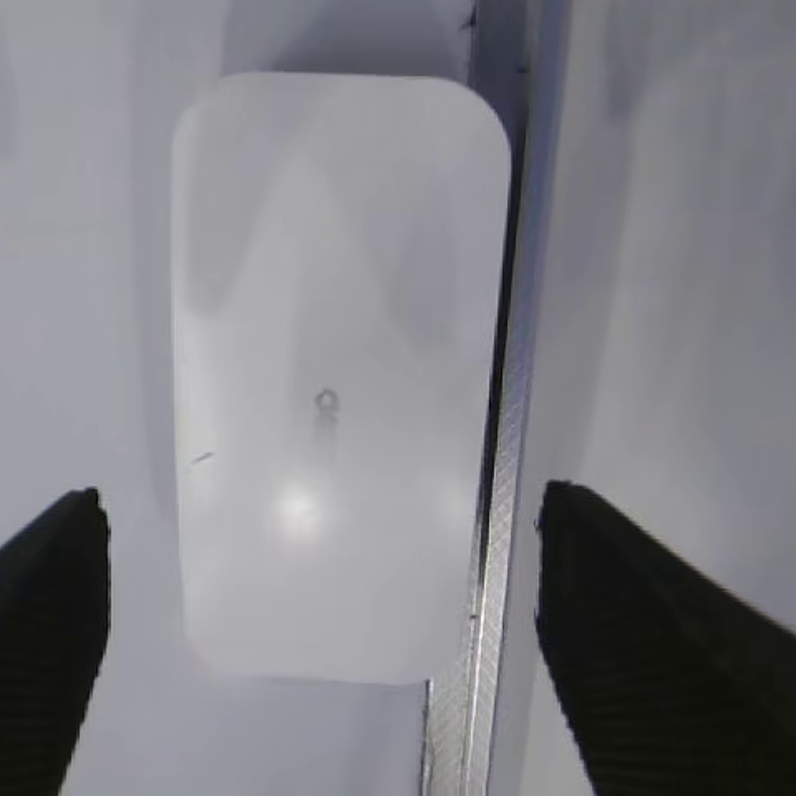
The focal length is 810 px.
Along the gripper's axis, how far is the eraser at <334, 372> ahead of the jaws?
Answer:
The eraser at <334, 372>: 4.8 cm.
